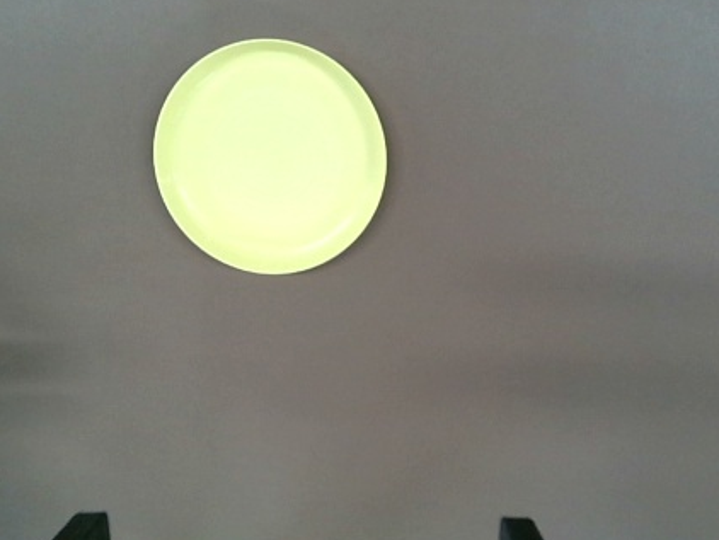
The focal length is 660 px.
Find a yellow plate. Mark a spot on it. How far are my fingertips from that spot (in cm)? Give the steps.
Where the fingertips would meet: at (311, 533), depth ~ 16.4 cm
Yellow plate: at (270, 138), depth ~ 53.1 cm
Ahead = object depth - fingertip depth = 53.1 - 16.4 = 36.7 cm
Right of the fingertips ~ -5.8 cm
Down from the fingertips ~ -18.5 cm
Total distance = sqrt(ahead**2 + right**2 + down**2) = sqrt(36.7**2 + (-5.8)**2 + (-18.5)**2) = 41.5 cm
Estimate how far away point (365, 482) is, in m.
0.633
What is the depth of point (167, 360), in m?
0.595
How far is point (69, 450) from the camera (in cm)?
62.4
